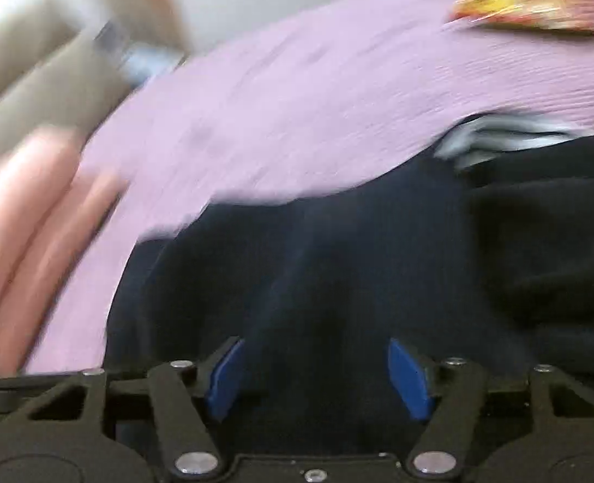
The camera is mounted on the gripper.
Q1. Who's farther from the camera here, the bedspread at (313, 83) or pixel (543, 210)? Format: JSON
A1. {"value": "bedspread at (313, 83)"}

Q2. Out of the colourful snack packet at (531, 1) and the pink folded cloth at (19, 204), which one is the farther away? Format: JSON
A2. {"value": "pink folded cloth"}

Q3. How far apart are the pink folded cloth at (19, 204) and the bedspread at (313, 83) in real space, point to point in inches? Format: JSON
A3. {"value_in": 20.5}

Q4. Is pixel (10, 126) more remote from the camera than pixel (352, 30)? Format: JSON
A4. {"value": true}

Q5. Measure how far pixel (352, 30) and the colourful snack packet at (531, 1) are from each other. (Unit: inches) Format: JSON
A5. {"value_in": 16.1}

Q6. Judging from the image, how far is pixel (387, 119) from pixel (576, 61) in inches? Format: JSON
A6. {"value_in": 9.9}

